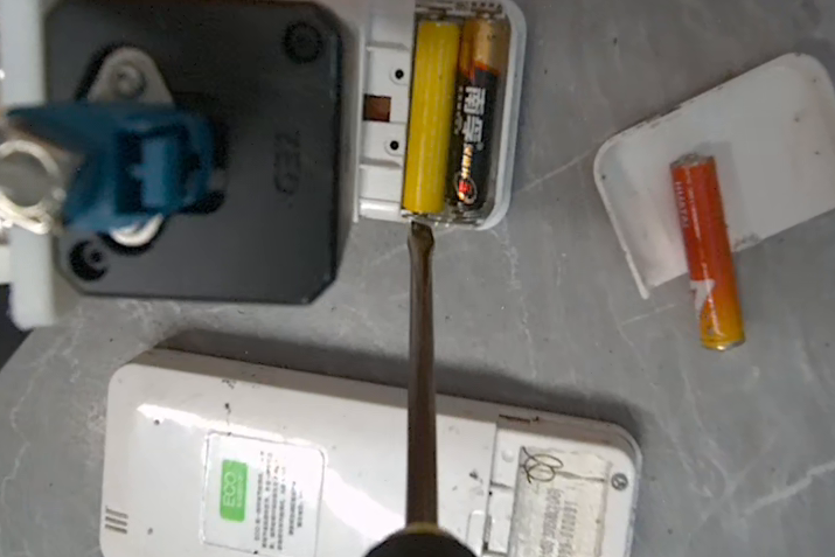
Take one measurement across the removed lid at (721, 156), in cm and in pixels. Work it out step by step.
True size ≈ 3.7 cm
Edge pixels: (695, 96), (759, 241)
Size in the image = √((759 − 695)² + (241 − 96)²) = 158 px
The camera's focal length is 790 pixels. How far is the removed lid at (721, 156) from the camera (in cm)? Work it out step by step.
Distance from the camera = focal length × true size / size in the image = 790 × 3.7 / 158 = 18.5 cm
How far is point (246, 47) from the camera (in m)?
0.081
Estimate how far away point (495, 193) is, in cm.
19.5
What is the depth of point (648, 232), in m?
0.193
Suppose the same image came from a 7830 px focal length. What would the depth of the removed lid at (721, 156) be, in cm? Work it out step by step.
Distance from the camera = focal length × true size / size in the image = 7830 × 3.7 / 158 = 183.4 cm
